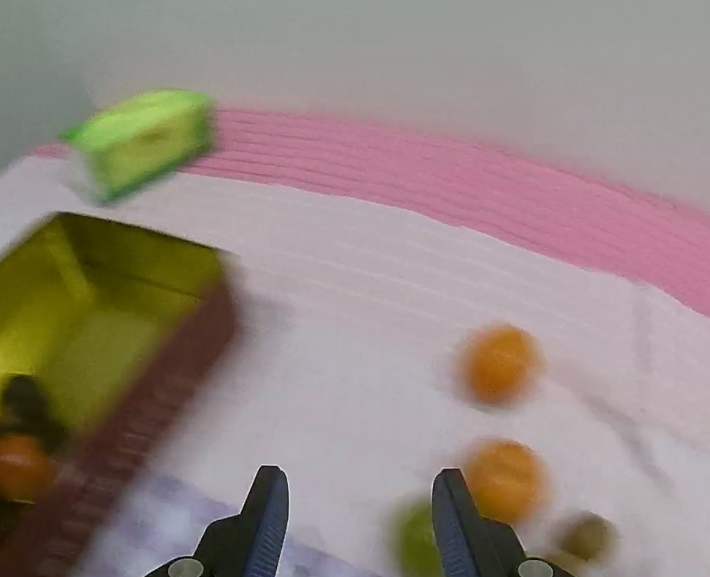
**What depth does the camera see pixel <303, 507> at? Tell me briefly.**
0.191 m from the camera.

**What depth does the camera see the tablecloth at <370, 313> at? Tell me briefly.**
0.280 m from the camera.

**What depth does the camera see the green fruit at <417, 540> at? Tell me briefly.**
0.156 m from the camera.

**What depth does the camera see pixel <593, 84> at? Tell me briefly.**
0.362 m from the camera.

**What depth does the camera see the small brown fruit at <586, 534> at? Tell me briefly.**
0.158 m from the camera.

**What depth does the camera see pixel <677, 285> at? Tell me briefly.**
0.302 m from the camera.

